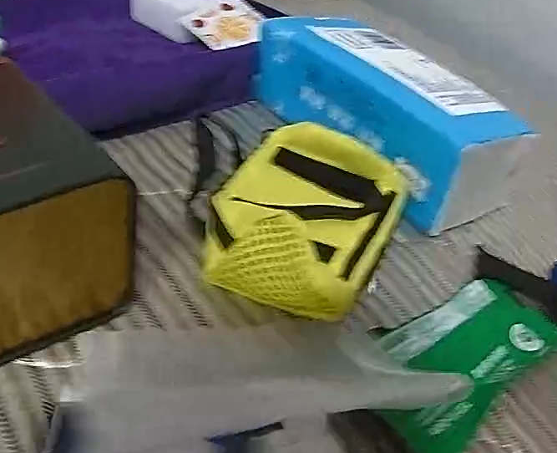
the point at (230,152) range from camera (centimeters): 28
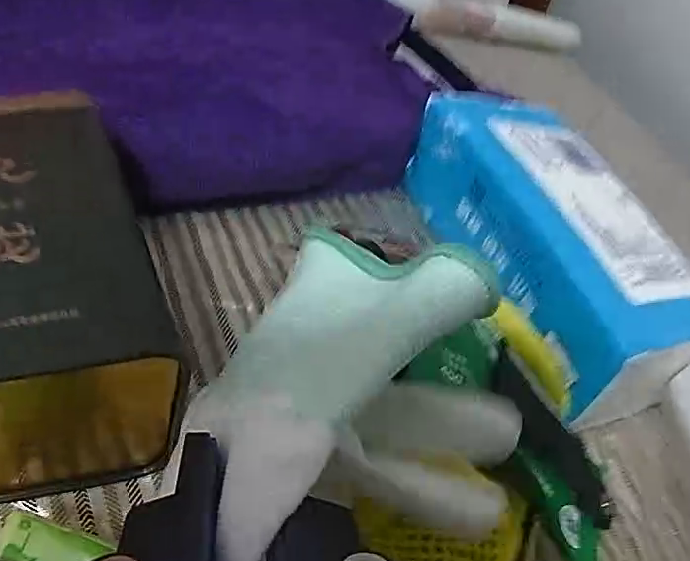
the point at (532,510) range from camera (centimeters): 18
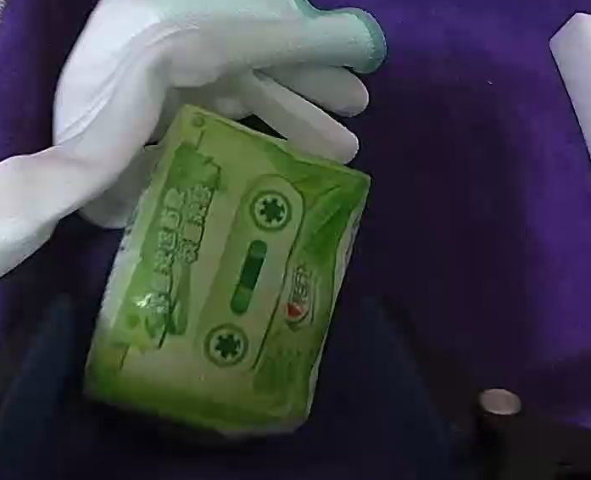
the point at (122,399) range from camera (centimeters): 11
